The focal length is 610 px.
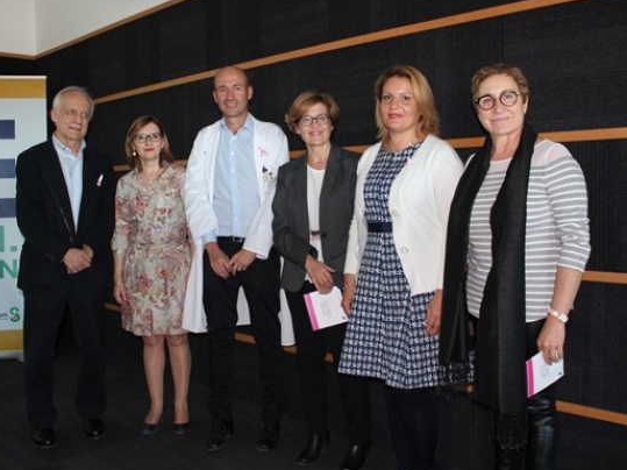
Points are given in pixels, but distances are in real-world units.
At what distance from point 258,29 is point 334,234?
4.86 feet

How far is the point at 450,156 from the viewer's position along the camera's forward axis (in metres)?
2.15

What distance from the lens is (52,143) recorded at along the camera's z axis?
9.52 ft

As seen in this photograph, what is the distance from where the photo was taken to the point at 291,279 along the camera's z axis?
8.39ft

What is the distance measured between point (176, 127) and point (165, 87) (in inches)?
11.2

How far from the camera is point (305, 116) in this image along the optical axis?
252cm

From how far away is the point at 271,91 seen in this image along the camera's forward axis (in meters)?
3.31

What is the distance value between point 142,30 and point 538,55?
109 inches

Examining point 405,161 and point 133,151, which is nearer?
point 405,161

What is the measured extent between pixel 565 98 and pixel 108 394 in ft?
9.59

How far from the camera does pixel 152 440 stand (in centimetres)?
294

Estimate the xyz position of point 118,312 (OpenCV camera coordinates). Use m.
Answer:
(-1.44, 0.57, 4.45)

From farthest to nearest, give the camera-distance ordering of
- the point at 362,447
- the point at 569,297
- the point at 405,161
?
the point at 362,447, the point at 405,161, the point at 569,297

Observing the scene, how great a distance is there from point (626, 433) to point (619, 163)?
0.94 m

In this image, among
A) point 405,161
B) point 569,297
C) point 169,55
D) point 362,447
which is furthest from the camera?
point 169,55

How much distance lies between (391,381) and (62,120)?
1963mm

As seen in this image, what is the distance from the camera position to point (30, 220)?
281 centimetres

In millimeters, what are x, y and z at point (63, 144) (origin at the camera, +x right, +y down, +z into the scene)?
(-1216, -439, 2923)

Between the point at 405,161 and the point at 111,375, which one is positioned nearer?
the point at 405,161

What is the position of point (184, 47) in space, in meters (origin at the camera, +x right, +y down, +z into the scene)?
(-0.81, -1.18, 3.82)

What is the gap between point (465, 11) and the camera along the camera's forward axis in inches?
98.9

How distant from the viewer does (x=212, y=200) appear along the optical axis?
2.86 meters

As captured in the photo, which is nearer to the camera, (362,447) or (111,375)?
(362,447)
